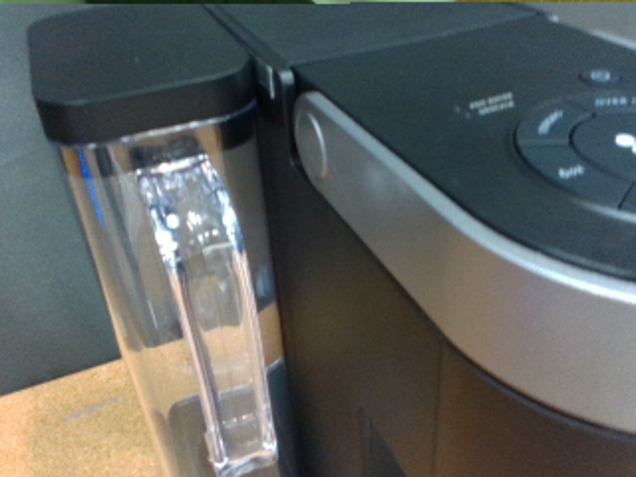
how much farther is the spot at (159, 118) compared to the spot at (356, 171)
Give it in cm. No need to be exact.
4 cm

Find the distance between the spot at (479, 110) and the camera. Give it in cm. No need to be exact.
17 cm

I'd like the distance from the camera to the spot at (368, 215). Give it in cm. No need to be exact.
17 cm

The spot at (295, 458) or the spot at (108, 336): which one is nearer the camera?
the spot at (295, 458)

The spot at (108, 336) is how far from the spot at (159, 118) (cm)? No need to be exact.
36 cm

